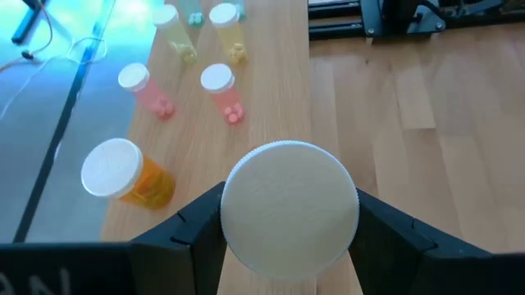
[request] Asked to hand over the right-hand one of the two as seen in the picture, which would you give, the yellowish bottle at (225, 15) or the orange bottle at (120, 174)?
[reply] the yellowish bottle
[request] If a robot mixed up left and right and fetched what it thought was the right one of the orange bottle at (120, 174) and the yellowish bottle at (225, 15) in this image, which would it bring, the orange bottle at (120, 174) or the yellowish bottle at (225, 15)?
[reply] the orange bottle
